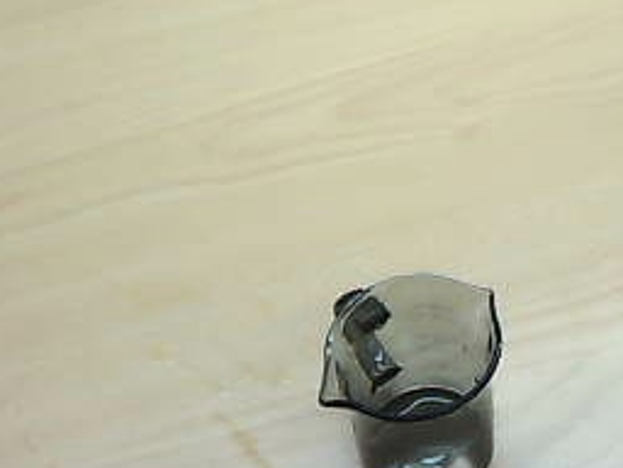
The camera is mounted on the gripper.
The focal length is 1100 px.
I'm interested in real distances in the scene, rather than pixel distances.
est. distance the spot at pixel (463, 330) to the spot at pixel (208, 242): 15.2 cm
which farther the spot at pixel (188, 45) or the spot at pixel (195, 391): the spot at pixel (188, 45)
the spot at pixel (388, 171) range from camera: 51.8 cm
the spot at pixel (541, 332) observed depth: 44.3 cm
